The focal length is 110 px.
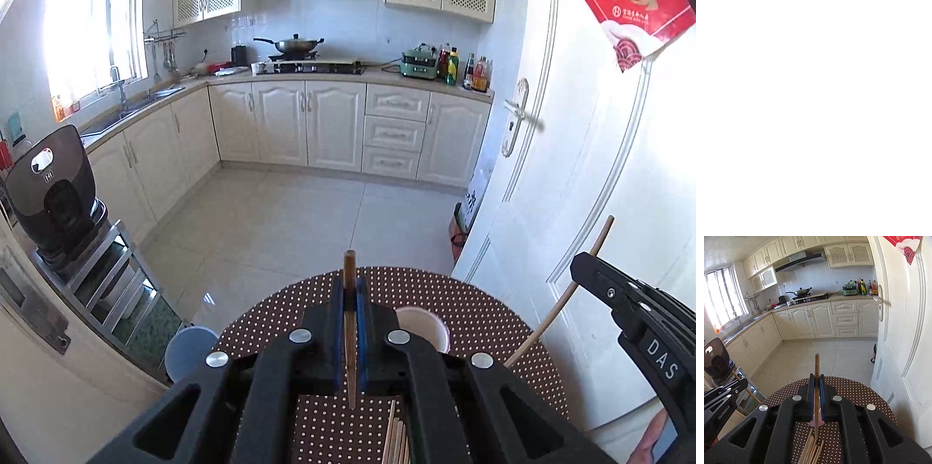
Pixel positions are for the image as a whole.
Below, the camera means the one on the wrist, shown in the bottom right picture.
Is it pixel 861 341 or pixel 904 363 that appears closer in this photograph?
pixel 904 363

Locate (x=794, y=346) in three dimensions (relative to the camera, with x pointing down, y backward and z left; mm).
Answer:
(-73, -2047, 442)

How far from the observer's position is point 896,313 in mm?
411

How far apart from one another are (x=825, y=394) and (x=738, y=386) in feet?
0.459

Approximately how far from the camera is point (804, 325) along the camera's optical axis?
1898 mm

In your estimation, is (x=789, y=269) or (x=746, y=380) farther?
(x=789, y=269)

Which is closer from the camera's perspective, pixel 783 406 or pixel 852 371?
pixel 783 406

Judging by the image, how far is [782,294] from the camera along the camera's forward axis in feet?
6.950

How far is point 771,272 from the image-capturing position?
1592 mm

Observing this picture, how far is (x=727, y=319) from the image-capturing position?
57.93 inches

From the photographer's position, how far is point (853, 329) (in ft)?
5.578

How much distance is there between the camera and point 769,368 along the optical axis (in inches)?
65.09

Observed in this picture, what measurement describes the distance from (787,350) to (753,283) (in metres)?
1.778

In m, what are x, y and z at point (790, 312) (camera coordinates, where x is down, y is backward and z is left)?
(-0.677, -1.811, 0.498)

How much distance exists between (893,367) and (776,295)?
2.566 metres

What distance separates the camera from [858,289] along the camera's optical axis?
150.1 centimetres

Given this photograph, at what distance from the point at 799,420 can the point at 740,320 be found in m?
2.219
